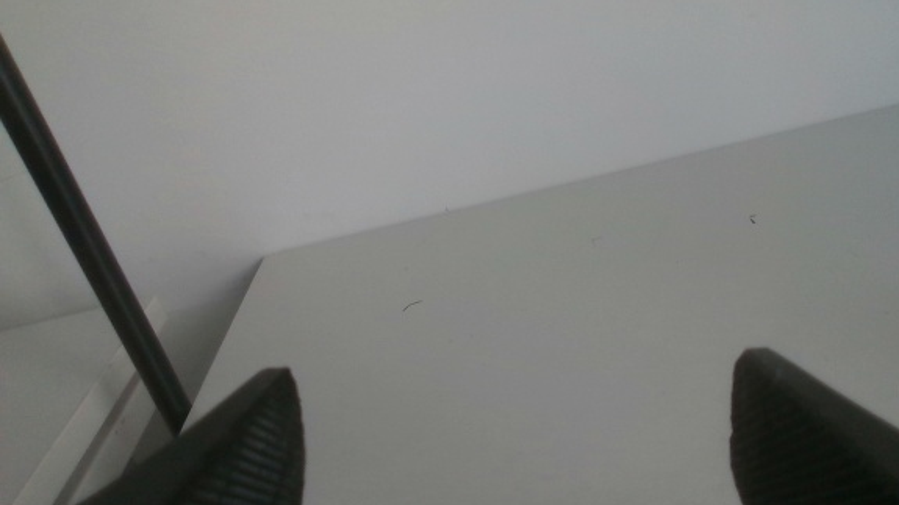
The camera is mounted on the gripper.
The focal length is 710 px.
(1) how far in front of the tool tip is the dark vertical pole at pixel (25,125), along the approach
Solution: 27.5 centimeters or so.
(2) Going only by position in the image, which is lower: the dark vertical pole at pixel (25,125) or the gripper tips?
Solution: In the image, the gripper tips appear lower than the dark vertical pole at pixel (25,125).
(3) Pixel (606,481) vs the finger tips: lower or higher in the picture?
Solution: Pixel (606,481) is lower in the picture.
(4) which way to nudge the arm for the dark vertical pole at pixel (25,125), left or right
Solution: Left.
